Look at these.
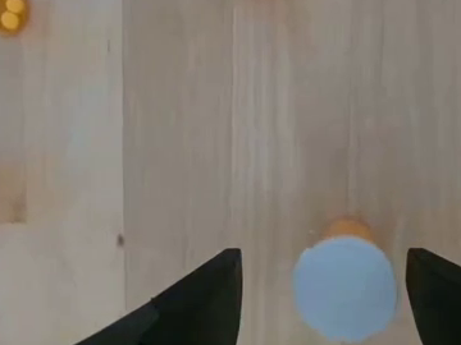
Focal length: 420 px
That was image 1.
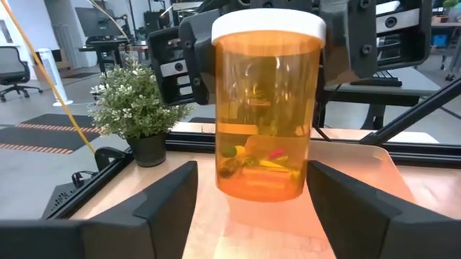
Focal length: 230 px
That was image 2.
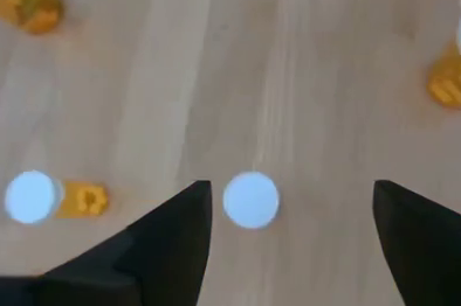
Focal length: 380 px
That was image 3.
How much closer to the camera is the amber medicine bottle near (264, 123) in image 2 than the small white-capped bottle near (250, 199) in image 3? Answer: 3.6 in
